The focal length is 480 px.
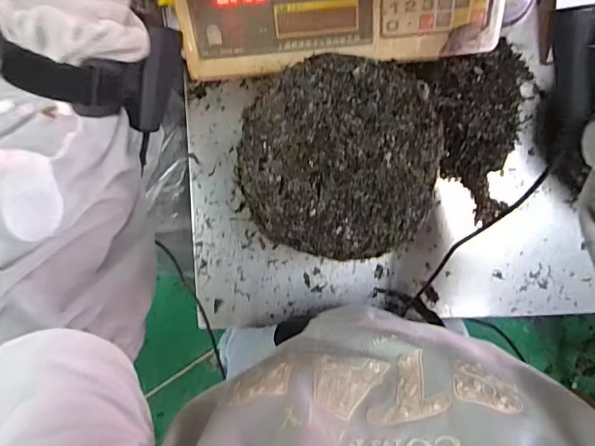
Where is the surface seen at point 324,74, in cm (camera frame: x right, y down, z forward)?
(2.7, -14.7, 47.9)

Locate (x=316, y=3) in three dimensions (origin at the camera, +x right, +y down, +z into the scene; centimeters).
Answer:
(1.9, -21.8, 48.1)

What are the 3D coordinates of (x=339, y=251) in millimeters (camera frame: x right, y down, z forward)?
(41, 28, 480)

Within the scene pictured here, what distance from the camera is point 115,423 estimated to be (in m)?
0.250

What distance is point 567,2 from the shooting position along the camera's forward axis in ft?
2.037

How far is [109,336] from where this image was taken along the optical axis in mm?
275

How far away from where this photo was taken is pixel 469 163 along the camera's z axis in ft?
2.206

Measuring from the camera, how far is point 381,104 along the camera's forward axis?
47.4 cm

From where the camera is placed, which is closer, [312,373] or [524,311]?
[312,373]

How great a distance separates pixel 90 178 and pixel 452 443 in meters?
0.256

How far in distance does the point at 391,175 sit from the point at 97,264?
0.287 meters

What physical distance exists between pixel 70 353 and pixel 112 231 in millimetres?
81

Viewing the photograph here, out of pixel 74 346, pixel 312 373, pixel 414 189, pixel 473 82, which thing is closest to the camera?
pixel 74 346

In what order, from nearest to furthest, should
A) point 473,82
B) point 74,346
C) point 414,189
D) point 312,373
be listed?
point 74,346, point 312,373, point 414,189, point 473,82

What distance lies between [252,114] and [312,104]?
6.1 cm

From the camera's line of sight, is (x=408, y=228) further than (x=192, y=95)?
No

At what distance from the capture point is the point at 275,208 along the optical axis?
48.5 centimetres

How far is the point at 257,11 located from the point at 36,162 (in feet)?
0.994

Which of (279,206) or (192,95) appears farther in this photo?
(192,95)

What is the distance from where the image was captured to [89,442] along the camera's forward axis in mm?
236

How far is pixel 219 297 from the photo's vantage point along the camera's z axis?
71.1 centimetres

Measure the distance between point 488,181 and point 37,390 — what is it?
60.8 cm

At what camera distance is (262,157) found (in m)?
0.486
